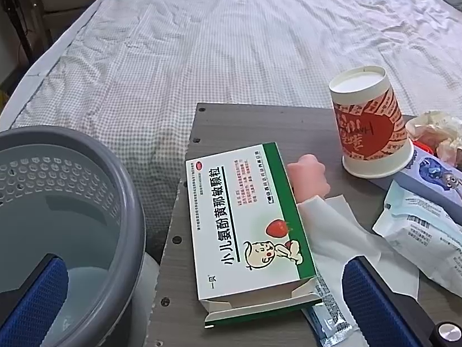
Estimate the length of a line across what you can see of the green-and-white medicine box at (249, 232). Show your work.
True size ≈ 7.9 cm
Edges: (191, 243), (302, 223)
Size in the image = sqrt((302 - 191)^2 + (243 - 223)^2) = 113 px
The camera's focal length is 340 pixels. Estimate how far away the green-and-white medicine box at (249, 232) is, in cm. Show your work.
Distance from the camera = focal length * true size / size in the image = 340 * 7.9 / 113 = 23.8 cm
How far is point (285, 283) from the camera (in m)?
0.204
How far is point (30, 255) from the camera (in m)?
0.426
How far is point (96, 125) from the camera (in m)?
0.514
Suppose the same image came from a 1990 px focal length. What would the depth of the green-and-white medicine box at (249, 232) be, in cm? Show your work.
Distance from the camera = focal length * true size / size in the image = 1990 * 7.9 / 113 = 139.1 cm
